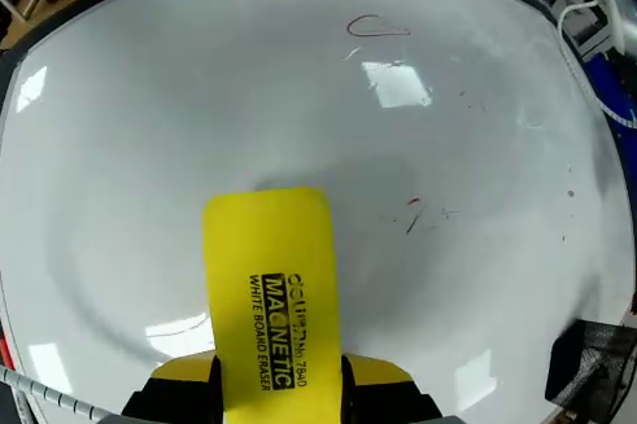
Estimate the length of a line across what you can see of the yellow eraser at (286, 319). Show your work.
Actual size ≈ 4.6 cm
Endpoints: (212, 324), (338, 316)
Size in the image = √((338 - 212)² + (324 - 316)²) = 126 px
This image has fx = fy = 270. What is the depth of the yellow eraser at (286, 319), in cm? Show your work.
Depth = focal length · actual size / size in the image = 270 · 4.6 / 126 = 9.9 cm
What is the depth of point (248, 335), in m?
0.093
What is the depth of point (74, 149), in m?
0.152
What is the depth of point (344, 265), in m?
0.148
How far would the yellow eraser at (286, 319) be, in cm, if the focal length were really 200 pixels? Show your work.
Depth = focal length · actual size / size in the image = 200 · 4.6 / 126 = 7.3 cm
